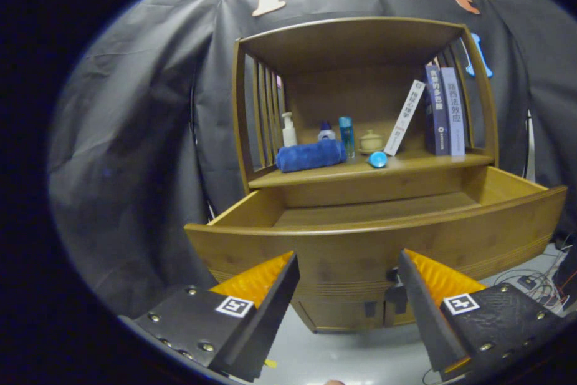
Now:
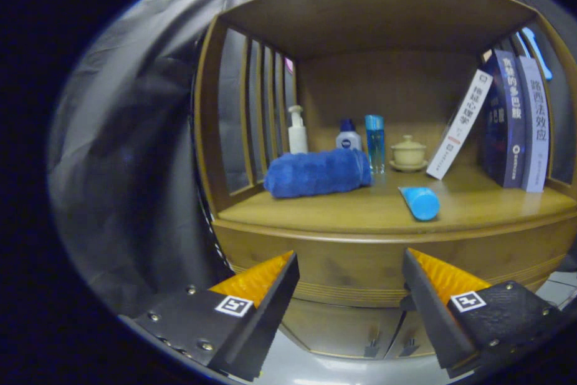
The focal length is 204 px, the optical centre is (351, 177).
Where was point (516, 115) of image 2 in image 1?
[439, 108]
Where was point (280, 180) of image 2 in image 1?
[288, 159]
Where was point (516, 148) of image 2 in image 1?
[440, 128]
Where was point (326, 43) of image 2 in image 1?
[307, 64]
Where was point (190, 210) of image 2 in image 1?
[196, 203]
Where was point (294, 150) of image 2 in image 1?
[288, 145]
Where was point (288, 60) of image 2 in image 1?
[278, 77]
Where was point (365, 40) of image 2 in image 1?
[336, 61]
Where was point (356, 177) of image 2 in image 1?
[337, 155]
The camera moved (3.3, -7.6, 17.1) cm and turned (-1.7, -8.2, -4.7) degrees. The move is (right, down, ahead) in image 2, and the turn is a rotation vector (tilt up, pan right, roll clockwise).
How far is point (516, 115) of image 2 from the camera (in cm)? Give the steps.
Same point in image 1: (439, 108)
Lens distortion: too large to triangulate
Estimated depth ≈ 22.5 cm
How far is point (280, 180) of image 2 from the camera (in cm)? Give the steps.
Same point in image 1: (288, 159)
Lens distortion: small
Without the rotation = (288, 159) rotated by (1.7, 8.2, 4.7) degrees = (321, 150)
Disparity in x = 321 - 280 = 41 px
Pixels from centre = 321 - 351 = -30 px
Depth = (focal length × move right - pixels from centre × move ahead) / disparity = (204 × 3.3 - (-30) × 17.1) / 41 = (673.2 - (-513)) / 41 = 1186.2 / 41 = 28.9 cm
